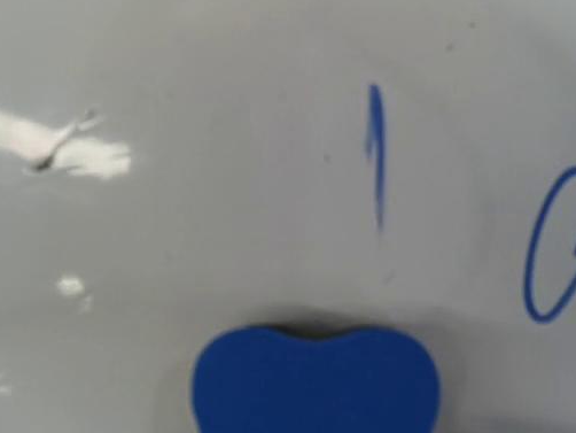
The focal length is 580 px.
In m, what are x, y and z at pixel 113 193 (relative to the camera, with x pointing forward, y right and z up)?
(0.099, -0.030, 0.004)

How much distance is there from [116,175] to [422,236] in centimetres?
5.6

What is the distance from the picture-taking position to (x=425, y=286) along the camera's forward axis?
10.8 centimetres

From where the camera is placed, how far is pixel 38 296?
0.100 m

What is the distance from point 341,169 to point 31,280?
58mm

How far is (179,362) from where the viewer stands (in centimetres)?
10.3

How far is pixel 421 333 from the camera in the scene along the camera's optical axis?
109 millimetres

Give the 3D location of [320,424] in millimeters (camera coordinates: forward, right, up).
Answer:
(87, 5, -32)

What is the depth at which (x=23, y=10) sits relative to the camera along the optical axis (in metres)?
0.093

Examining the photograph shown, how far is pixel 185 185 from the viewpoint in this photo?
0.100 metres

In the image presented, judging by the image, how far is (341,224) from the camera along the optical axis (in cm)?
10.4

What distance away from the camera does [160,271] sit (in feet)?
0.332

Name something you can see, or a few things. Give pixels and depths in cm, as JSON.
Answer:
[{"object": "eraser", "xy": [314, 397], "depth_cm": 8.8}]

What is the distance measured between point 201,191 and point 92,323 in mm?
31
